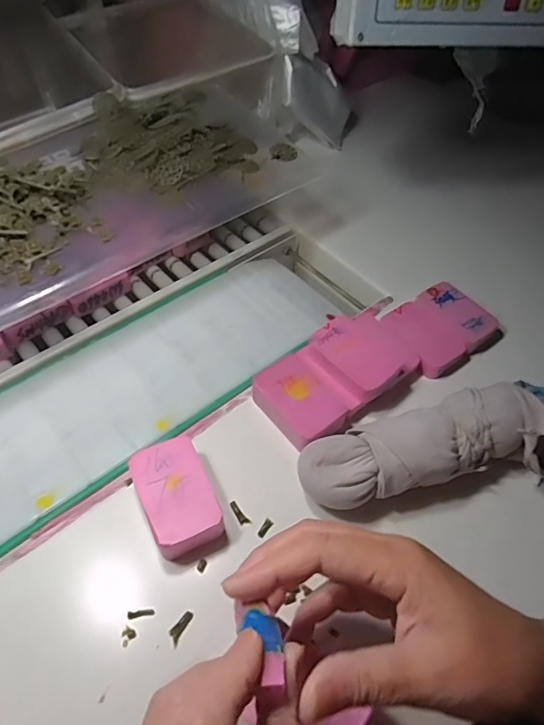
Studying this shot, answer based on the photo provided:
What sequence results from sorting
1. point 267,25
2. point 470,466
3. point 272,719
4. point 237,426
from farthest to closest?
point 267,25 > point 237,426 > point 470,466 > point 272,719

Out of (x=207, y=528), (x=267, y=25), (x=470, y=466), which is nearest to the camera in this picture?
(x=207, y=528)

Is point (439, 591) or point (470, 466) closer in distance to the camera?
point (439, 591)

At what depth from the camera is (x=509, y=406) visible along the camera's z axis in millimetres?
361

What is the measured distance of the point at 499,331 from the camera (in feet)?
1.525

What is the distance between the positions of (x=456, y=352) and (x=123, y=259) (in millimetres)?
314

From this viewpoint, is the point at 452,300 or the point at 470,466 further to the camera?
the point at 452,300

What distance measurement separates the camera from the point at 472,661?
0.198 meters

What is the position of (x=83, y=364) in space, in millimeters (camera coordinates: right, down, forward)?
(-159, 2, 409)

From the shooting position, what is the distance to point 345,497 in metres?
0.322

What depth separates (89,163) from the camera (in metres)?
0.409

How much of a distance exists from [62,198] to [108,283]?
0.295ft

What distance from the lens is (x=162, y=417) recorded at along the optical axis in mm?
382

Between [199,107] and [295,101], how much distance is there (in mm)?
172

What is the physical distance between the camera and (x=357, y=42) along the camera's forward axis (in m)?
0.368

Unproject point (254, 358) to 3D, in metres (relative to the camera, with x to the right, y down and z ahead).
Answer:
(-0.016, -0.003, 0.424)

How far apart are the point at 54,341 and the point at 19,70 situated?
1.131 ft

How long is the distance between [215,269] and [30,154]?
187mm

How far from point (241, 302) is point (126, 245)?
11.9 cm

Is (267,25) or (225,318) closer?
(225,318)

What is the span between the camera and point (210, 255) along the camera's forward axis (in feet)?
1.690

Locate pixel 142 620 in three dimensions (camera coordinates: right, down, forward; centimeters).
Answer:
(-8.1, 16.2, 30.4)

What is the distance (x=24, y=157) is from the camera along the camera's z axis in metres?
0.408
